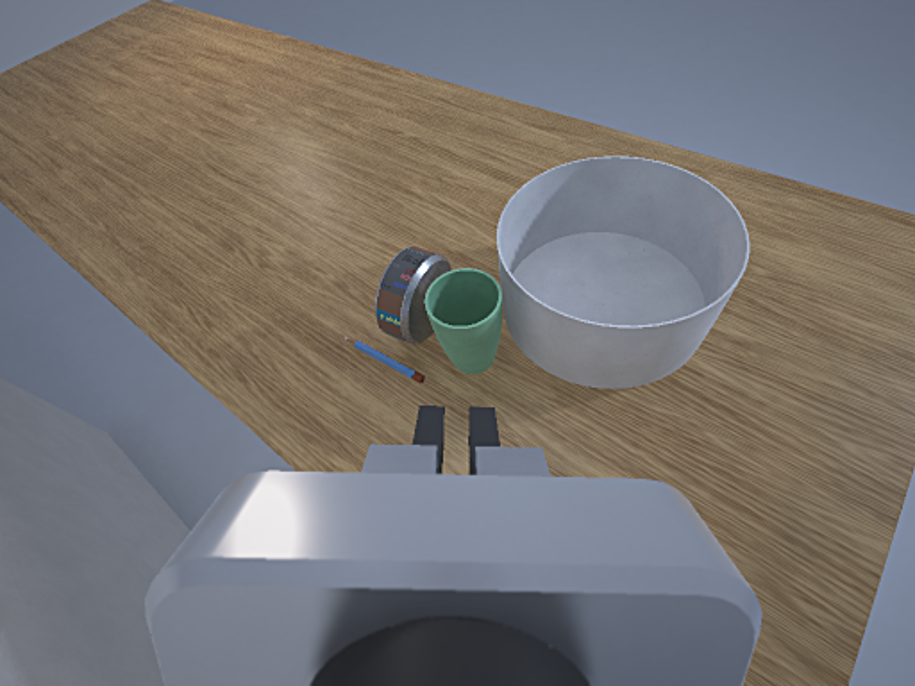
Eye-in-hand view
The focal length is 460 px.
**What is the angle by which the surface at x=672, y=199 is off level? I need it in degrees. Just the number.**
89

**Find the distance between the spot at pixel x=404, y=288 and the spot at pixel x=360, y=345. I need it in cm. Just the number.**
9.4

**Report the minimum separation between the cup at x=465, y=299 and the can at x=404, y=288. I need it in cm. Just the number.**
1.5

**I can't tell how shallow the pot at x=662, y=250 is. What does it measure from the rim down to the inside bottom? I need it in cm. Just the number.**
8.9

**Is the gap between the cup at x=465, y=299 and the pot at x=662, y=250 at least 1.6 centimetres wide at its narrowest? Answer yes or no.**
no

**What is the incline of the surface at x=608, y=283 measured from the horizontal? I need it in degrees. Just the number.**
0

